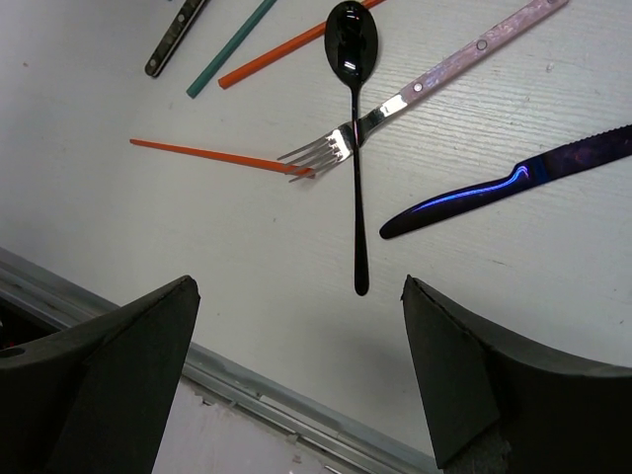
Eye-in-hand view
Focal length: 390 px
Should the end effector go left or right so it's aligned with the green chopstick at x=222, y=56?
My answer: left.
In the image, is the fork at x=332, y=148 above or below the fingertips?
In the image, the fork at x=332, y=148 is above the fingertips.
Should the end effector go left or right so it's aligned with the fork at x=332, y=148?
My answer: right.
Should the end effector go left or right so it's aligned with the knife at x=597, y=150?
My answer: right.
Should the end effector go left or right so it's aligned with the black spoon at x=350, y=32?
My answer: right.
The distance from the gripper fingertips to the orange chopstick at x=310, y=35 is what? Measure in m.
The orange chopstick at x=310, y=35 is 0.226m away.
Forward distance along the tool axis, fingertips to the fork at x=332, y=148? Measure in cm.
16.1cm forward.
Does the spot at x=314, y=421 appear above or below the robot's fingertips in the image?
In the image, the spot at x=314, y=421 is below the robot's fingertips.
